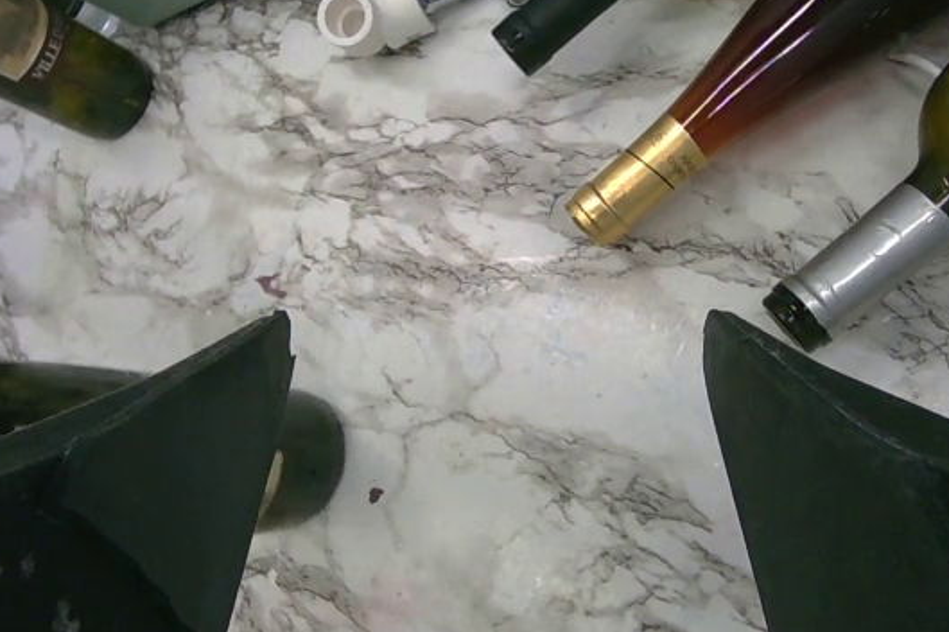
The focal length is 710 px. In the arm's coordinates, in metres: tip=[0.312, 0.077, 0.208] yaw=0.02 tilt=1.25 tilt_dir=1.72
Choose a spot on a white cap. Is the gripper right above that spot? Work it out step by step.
White cap: pixel (363, 22)
Spot straight below the gripper: (675, 417)
Error right in the image: about -0.150 m
Error up in the image: about 0.227 m
Image right, in the arm's axes = (cos(yaw), sin(yaw)) = (cos(0.02), sin(0.02)) = (1.000, 0.020)
Image up, in the arm's axes = (-sin(yaw), cos(yaw)) = (-0.020, 1.000)
Move = error right * image right + error up * image up = -0.150 * (1.000, 0.020) + 0.227 * (-0.020, 1.000) = (-0.155, 0.224) m
Goal = tip + move = (0.312, 0.077) + (-0.155, 0.224) = (0.157, 0.301) m
Distance to move = sqrt((-0.155)^2 + 0.224^2) = 0.272 m
Lined up (within 0.02 m)? 0.272 >= 0.02, so no
